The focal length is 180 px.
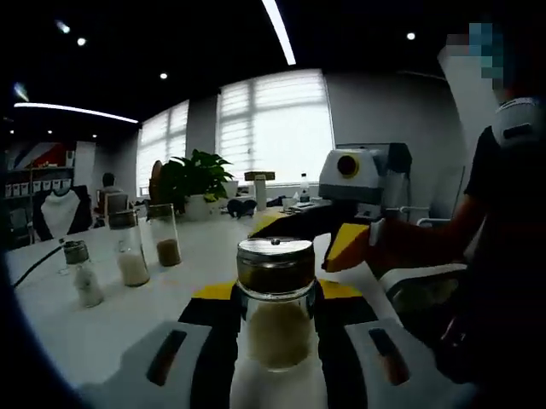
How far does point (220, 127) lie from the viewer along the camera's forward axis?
253.7 cm

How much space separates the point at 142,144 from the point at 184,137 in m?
1.412

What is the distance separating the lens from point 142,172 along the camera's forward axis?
3.040 meters

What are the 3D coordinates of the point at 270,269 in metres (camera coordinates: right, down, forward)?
(-0.004, 0.031, 0.080)

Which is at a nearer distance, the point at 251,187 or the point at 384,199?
the point at 384,199

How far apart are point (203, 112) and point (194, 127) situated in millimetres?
298

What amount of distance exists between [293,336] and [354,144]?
7.601 ft

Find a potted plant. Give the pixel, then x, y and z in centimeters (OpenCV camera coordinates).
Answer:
(194, 181), at (-40.9, -11.0, 80.5)

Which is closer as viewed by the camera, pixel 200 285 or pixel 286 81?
pixel 200 285

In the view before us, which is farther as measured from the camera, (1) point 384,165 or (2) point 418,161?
(2) point 418,161

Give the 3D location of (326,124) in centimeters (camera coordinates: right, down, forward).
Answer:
(63.9, -105.7, 218.8)

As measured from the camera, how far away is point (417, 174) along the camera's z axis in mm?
1803

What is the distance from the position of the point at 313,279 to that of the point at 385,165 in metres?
0.170

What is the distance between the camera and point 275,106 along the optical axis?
7.624ft

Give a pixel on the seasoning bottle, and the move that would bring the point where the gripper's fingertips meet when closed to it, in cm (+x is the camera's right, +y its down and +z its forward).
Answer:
(275, 302), offset (0.1, -0.2, -4.6)

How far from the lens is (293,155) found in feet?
7.662

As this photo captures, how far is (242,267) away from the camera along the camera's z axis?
0.088m

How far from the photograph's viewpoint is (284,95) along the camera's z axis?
7.467ft

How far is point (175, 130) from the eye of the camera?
276.5cm
